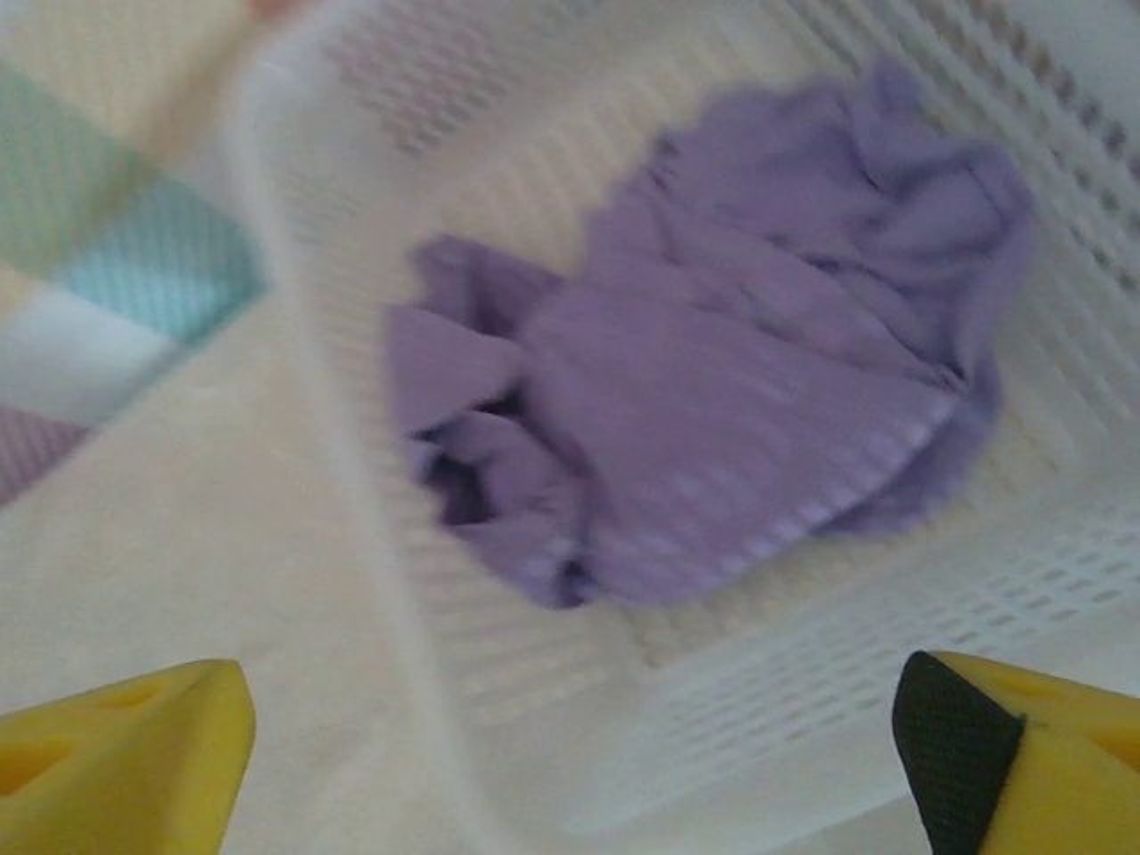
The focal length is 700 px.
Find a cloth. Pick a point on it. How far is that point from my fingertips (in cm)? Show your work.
Where the fingertips would meet: at (572, 693), depth: about 9.3 cm
Cloth: at (761, 373), depth: about 23.1 cm
Ahead = object depth - fingertip depth = 23.1 - 9.3 = 13.8 cm
Right of the fingertips: about 6.4 cm
Down from the fingertips: about -5.4 cm
Distance = sqrt(ahead^2 + right^2 + down^2) = sqrt(13.8^2 + 6.4^2 + (-5.4)^2) = 16.1 cm
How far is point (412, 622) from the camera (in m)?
0.210
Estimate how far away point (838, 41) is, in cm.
31.4
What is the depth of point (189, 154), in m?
0.348
